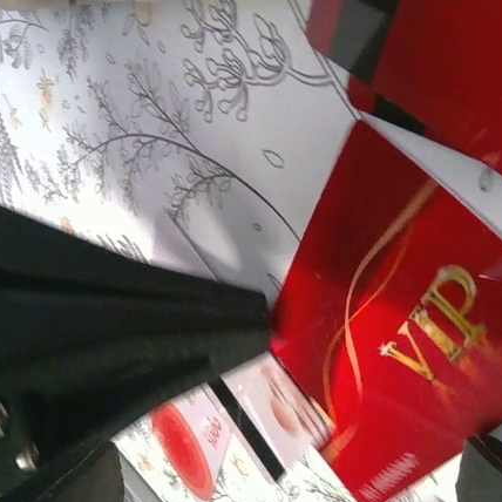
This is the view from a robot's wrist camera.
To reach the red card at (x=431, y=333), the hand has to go right.
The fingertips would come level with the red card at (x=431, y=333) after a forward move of 1.0 centimetres.
